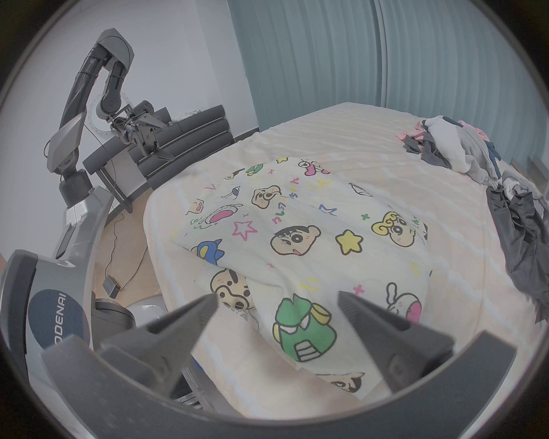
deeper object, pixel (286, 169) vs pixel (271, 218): Pixel (286, 169)
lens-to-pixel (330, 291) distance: 10 cm
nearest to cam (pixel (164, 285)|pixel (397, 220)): Pixel (397, 220)
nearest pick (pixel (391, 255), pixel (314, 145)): Pixel (391, 255)
